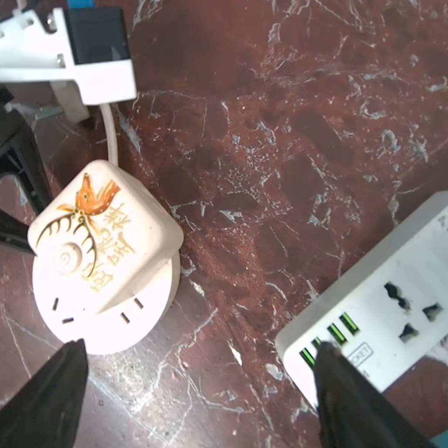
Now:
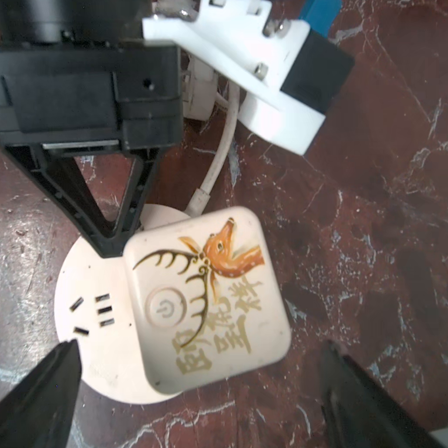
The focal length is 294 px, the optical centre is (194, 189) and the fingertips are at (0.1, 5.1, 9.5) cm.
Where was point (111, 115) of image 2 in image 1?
out of view
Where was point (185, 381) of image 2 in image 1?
[101, 296]
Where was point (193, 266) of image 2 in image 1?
[74, 220]
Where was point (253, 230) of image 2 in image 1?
[104, 171]
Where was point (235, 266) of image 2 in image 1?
[101, 203]
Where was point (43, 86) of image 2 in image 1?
out of view
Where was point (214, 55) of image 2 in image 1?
[6, 74]
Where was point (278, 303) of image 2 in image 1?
[141, 208]
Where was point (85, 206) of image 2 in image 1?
[12, 230]
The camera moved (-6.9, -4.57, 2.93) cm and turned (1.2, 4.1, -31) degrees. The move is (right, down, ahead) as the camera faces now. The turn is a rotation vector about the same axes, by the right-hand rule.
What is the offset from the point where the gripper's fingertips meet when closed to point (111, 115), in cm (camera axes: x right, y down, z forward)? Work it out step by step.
Same point in image 1: out of view, so can't triangulate
Depth by eye ≈ 8.8 cm
Right of the camera = (x - centre x) * depth / focal length = (111 - 194) * 8.8 / 294 = -2.5 cm
Down from the camera = (y - centre y) * depth / focal length = (115 - 189) * 8.8 / 294 = -2.2 cm
From the fingertips = (right, down, depth) - fingertips = (-2.5, -2.2, 8.8) - (0.1, 5.1, 9.5) = (-2.6, -7.3, -0.7) cm
Between the fingers? no
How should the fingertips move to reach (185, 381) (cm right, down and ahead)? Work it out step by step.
Same point in image 1: (101, 296)
Lens distortion: small
Without the rotation = (101, 296) rotated by (-1.2, -4.1, 31) degrees = (32, 235)
Shift in x = 32 - 185 = -153 px
Pixels from centre = 32 - 194 = -162 px
Depth = (focal length * move right - pixels from centre * move ahead) / shift = (294 * (-6.9) - (-162) * 2.93) / (-153) = (-2028.6 - (-474.66)) / (-153) = -1553.94 / (-153) = 10.2 cm
Right of the camera ≈ -0.3 cm
Down from the camera ≈ 6.2 cm
From the fingertips = (right, down, depth) - fingertips = (-0.3, 6.2, 10.2) - (0.1, 5.1, 9.5) = (-0.4, 1.1, 0.7) cm
Between the fingers? maybe
